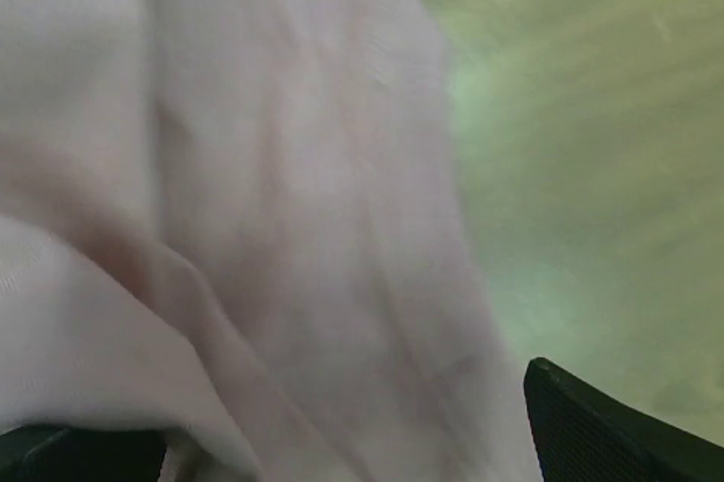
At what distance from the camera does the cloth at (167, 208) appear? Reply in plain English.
Looks like 16 cm.
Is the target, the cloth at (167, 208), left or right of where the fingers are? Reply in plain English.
My answer: left.
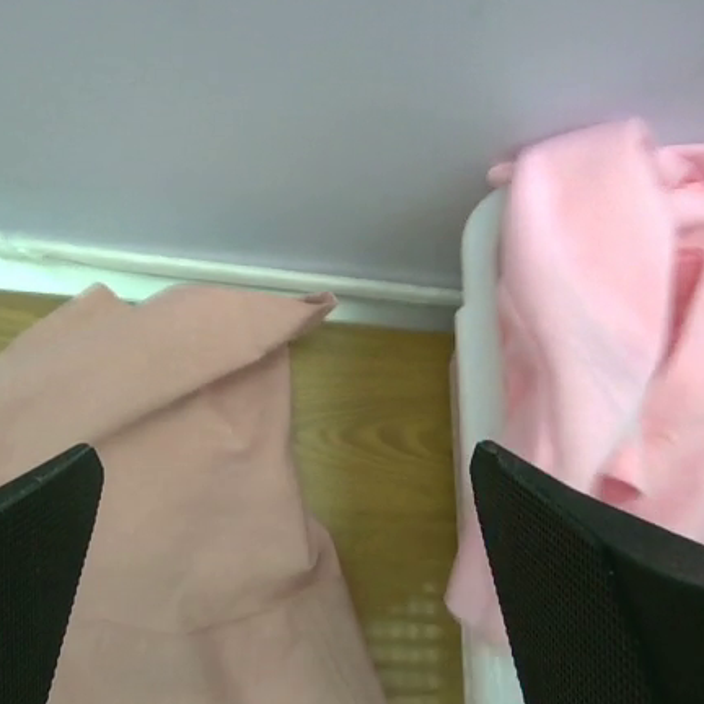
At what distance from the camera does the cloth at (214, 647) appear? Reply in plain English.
Looks like 27 cm.
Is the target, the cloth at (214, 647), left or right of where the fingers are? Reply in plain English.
My answer: left.
